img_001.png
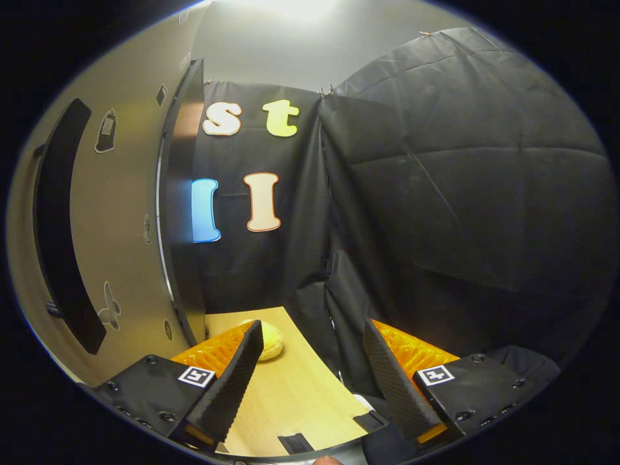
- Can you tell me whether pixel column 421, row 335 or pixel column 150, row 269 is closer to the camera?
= pixel column 150, row 269
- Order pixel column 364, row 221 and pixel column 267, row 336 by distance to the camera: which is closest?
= pixel column 267, row 336
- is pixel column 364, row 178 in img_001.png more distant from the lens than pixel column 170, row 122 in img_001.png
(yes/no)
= yes
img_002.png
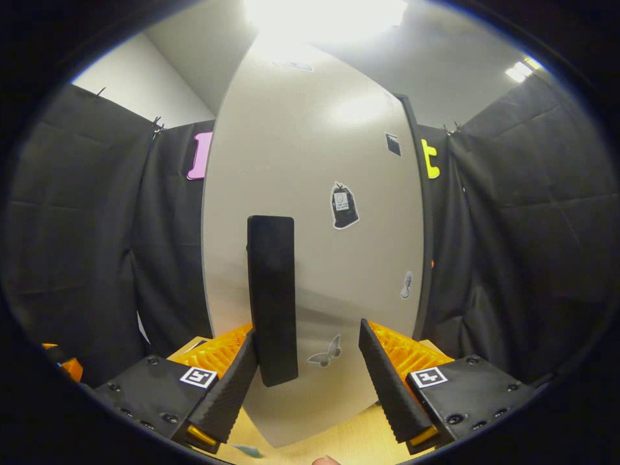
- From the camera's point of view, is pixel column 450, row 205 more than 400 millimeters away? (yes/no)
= yes
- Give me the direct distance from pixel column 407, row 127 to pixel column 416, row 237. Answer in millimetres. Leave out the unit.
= 259
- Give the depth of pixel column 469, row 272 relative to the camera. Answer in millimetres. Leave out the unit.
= 832
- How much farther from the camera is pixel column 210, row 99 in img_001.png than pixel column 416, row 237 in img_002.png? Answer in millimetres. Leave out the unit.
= 428
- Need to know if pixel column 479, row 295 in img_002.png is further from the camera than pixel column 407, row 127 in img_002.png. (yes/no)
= yes
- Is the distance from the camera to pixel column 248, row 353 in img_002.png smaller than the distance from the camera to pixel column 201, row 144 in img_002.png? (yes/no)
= yes
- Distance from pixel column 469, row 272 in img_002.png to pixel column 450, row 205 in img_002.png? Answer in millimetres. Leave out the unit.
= 421
